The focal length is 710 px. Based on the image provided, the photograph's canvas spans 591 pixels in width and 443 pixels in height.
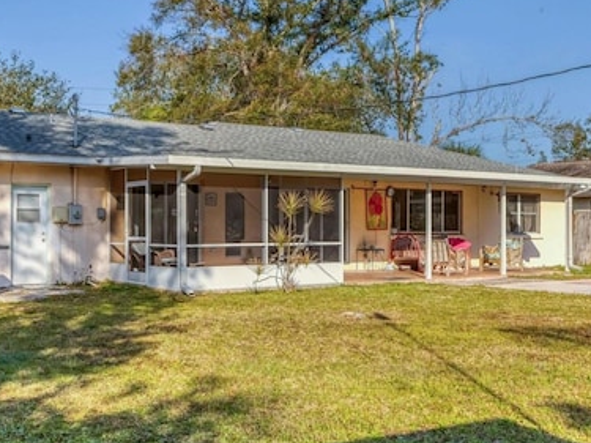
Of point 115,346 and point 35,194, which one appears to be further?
point 35,194

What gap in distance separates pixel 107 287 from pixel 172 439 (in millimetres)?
8890

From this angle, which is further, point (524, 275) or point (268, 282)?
point (524, 275)

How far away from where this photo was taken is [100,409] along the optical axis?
497 centimetres

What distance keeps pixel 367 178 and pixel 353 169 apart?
7.95 feet

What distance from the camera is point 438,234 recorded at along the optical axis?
1812cm

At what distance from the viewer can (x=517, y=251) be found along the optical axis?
1834 centimetres

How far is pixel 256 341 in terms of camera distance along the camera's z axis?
7.73 meters

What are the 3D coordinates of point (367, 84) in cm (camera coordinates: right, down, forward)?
(316, -602, 3121)

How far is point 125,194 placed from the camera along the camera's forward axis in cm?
1356

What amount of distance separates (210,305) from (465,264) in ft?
26.6

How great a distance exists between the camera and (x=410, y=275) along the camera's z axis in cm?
1629

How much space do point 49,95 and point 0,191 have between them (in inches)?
772

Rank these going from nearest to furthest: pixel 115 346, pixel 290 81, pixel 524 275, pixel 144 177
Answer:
pixel 115 346 < pixel 144 177 < pixel 524 275 < pixel 290 81

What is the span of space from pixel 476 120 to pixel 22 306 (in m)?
25.3

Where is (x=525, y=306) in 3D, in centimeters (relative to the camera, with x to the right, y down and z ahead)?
(351, 130, 1099)

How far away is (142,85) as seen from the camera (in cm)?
2974

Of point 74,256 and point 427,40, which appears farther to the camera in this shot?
point 427,40

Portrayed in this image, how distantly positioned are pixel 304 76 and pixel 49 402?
83.5 feet

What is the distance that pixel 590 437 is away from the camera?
4563 millimetres

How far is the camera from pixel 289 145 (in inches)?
625

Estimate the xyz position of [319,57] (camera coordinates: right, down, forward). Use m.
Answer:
(1.02, -7.22, 31.23)

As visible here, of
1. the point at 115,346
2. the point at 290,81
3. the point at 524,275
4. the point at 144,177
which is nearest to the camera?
the point at 115,346
